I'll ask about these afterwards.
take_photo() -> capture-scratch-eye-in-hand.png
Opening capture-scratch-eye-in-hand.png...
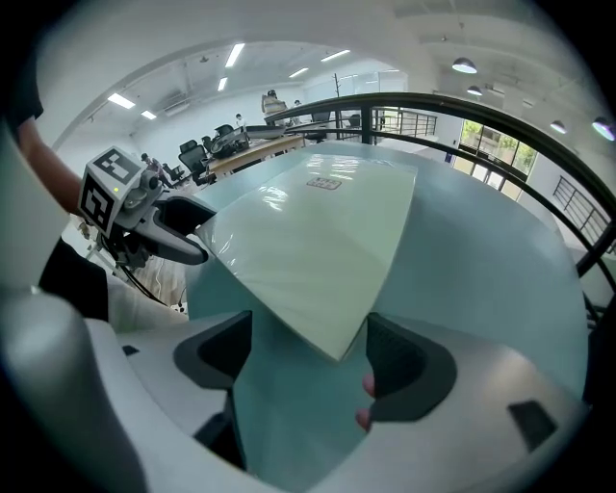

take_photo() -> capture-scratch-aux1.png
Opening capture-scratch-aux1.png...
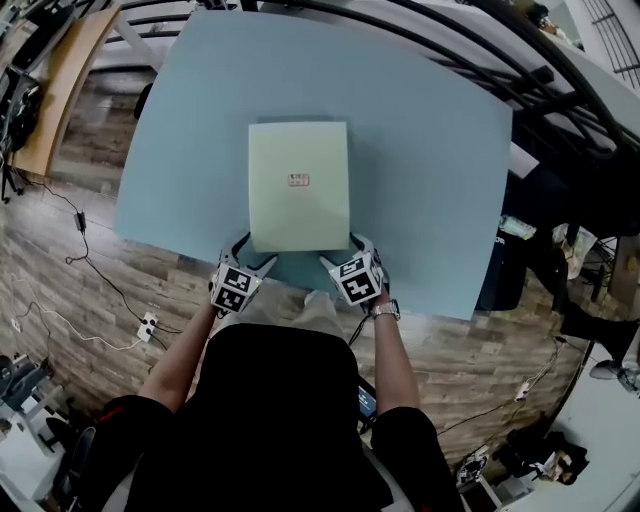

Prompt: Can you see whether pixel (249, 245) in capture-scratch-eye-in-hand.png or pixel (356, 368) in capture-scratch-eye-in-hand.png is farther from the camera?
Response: pixel (249, 245) in capture-scratch-eye-in-hand.png

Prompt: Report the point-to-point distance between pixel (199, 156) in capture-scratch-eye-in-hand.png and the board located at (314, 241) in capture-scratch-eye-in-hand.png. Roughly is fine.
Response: approximately 3.26 metres

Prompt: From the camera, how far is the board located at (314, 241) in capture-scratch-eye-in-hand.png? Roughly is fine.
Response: approximately 0.12 metres

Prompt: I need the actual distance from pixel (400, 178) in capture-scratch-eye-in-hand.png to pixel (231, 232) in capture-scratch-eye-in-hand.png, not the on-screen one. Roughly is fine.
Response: approximately 0.22 metres

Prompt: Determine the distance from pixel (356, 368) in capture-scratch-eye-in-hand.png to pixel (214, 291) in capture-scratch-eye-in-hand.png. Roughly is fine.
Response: approximately 0.20 metres

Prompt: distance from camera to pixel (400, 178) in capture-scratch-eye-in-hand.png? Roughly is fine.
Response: approximately 0.15 metres

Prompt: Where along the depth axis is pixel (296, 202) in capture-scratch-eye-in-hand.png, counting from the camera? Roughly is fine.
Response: approximately 0.15 metres

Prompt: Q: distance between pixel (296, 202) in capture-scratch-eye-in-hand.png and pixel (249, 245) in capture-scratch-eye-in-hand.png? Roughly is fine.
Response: approximately 0.07 metres

